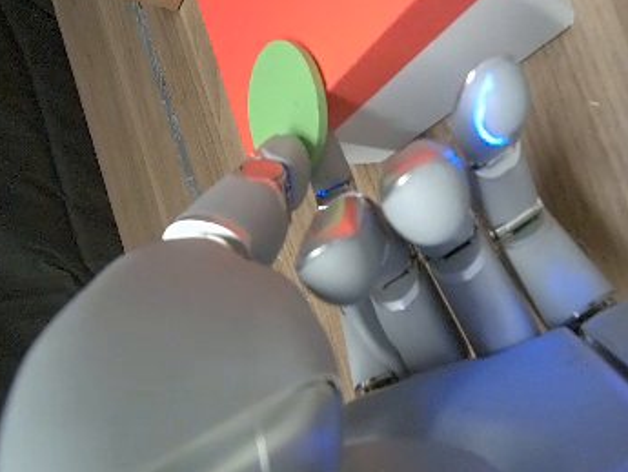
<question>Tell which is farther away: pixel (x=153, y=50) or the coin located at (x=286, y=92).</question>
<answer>pixel (x=153, y=50)</answer>
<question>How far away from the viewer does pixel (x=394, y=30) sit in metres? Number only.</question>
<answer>0.113</answer>
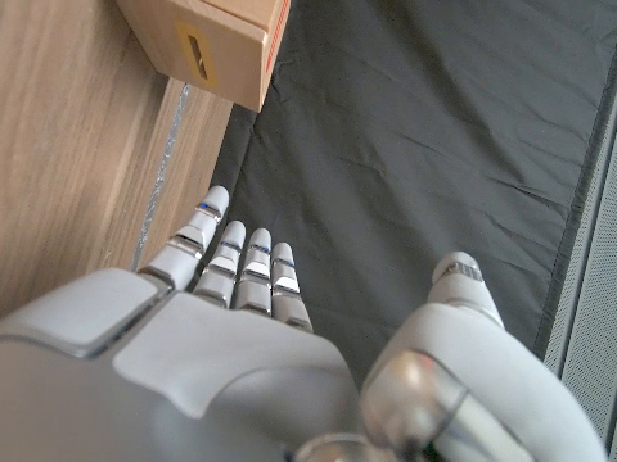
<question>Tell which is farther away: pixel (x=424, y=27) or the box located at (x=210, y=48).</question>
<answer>pixel (x=424, y=27)</answer>
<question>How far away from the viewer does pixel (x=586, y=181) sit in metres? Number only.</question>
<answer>0.748</answer>
